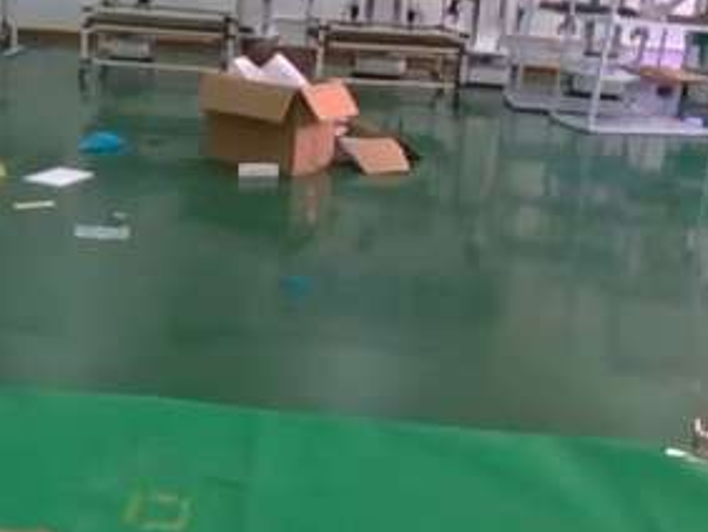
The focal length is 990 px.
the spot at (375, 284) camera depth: 128.7 inches
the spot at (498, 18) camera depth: 239.3 inches
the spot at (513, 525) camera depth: 25.9 inches
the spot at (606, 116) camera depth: 226.4 inches
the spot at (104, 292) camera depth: 118.5 inches
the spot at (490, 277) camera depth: 135.2 inches
